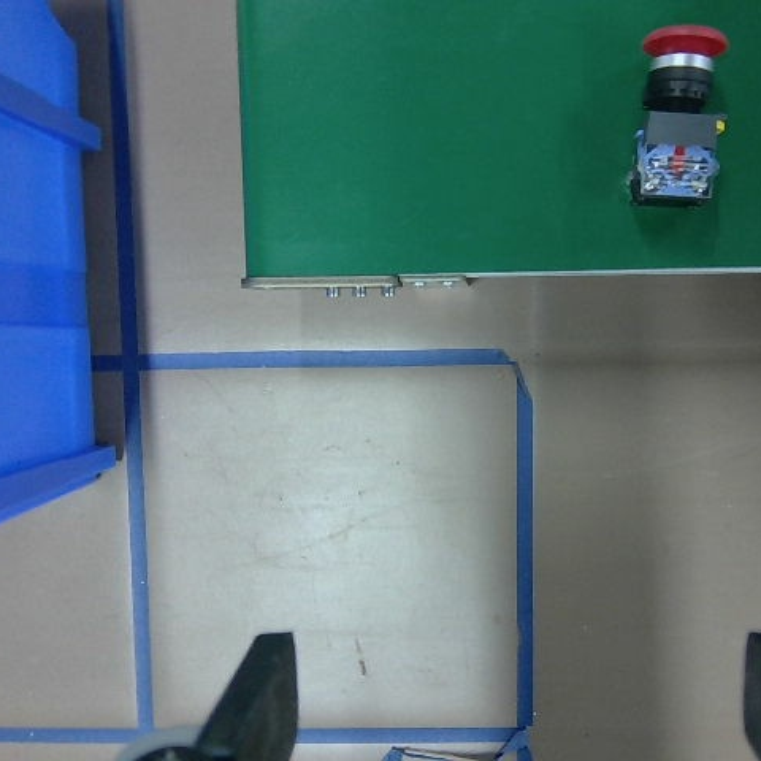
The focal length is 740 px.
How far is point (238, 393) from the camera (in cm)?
44.8
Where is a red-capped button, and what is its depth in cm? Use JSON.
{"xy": [685, 38], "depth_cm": 34.1}
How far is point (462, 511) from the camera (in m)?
0.453
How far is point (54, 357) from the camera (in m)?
0.402
